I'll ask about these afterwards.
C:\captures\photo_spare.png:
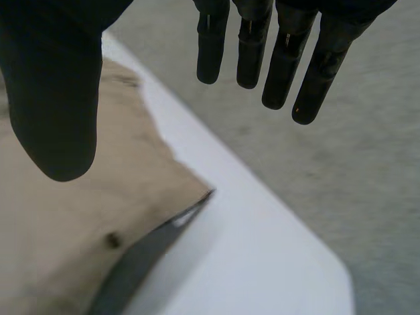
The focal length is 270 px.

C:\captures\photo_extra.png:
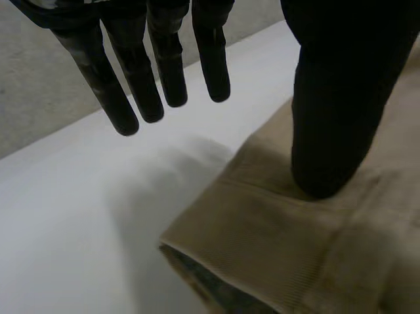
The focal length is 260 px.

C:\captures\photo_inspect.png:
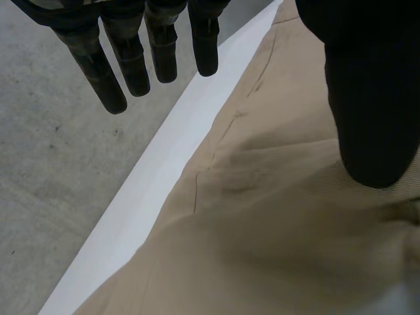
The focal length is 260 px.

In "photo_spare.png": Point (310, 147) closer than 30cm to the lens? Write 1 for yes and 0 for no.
0

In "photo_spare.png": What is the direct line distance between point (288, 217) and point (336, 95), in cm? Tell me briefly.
Straight-line distance, point (288, 217) to point (336, 95): 32cm.

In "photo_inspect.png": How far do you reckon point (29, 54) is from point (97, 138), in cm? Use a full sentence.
The actual distance between point (29, 54) and point (97, 138) is close to 20cm.

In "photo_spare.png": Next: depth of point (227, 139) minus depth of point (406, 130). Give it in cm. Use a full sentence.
Point (227, 139) sits deeper in the scene than point (406, 130), by 17cm.

